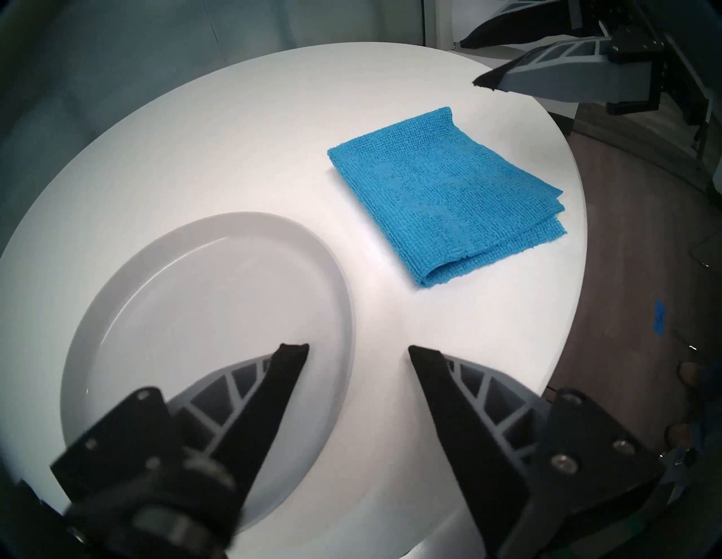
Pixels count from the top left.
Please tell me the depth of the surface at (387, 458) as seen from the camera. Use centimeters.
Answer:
about 10.7 cm
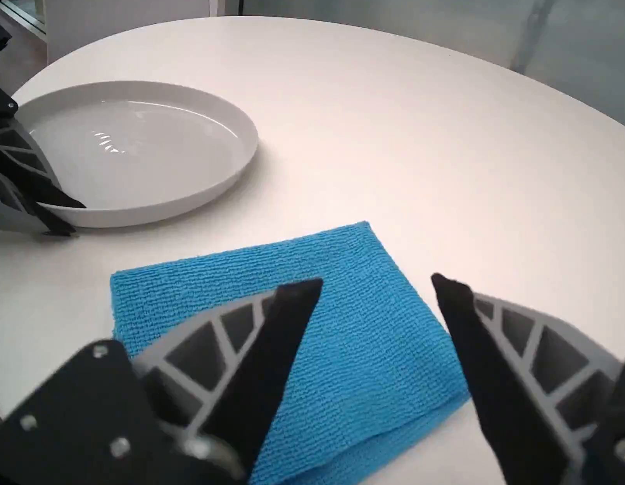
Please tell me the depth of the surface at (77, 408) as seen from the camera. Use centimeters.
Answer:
about 6.2 cm
